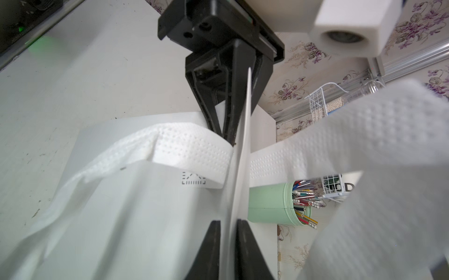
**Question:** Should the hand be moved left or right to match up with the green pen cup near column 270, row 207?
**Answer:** right

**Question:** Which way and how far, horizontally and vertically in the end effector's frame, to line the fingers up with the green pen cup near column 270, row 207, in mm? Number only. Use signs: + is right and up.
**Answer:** (110, -236)

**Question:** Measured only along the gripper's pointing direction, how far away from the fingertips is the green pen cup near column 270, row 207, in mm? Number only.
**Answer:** 224

